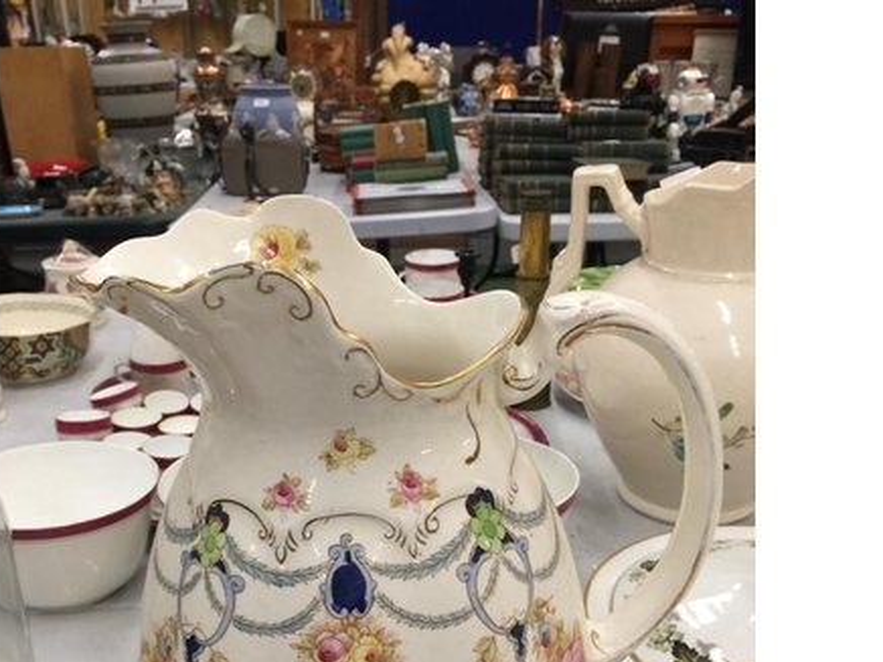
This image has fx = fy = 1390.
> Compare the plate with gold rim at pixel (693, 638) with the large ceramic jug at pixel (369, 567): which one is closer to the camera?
the large ceramic jug
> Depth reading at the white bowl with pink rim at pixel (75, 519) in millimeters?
773 mm
